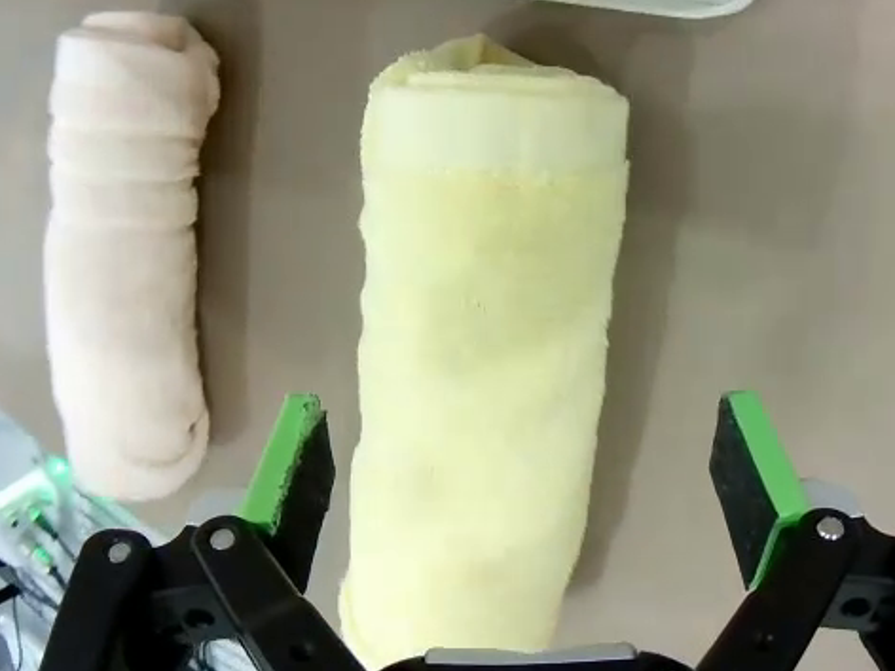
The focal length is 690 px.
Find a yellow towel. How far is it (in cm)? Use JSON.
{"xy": [486, 357], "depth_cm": 18.2}
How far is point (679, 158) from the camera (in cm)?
21.9
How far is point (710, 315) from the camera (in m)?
0.223
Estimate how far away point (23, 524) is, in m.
0.573
